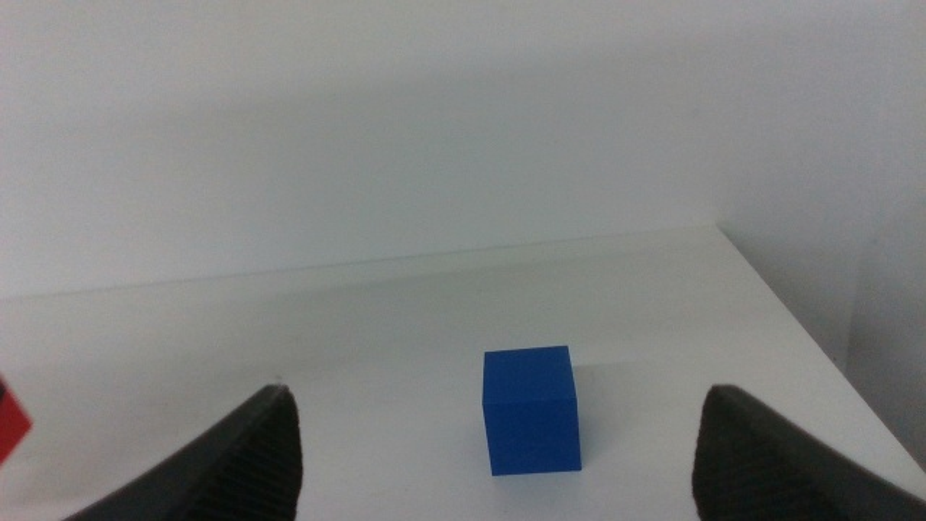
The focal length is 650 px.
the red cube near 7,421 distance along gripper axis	7.8 inches
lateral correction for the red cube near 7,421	left
